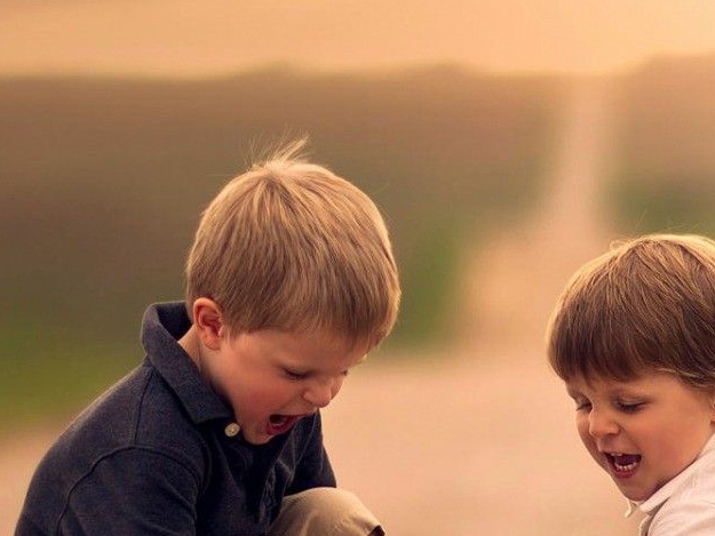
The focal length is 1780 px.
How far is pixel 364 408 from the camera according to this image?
57.0 feet

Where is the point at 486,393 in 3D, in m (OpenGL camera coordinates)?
(1.39, -1.36, -19.05)

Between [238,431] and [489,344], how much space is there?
843 inches

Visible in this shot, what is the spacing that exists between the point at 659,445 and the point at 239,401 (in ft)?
3.08

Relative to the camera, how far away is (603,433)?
3965 millimetres

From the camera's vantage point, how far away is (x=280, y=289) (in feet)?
12.4

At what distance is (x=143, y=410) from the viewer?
3.81m

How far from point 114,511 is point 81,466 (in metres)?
0.15

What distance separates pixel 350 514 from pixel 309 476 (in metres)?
0.24

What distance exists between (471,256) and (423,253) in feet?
6.24

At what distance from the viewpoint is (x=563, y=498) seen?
37.4 ft

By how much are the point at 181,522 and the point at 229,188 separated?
30.4 inches

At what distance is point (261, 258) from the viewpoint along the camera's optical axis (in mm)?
3803

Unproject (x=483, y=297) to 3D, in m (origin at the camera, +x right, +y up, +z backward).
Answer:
(1.96, -0.46, -27.51)

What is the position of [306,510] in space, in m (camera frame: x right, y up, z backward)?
(-0.12, -0.56, -4.11)

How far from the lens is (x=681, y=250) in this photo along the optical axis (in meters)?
4.01

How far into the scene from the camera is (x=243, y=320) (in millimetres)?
3826

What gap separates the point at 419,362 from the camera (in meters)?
23.4
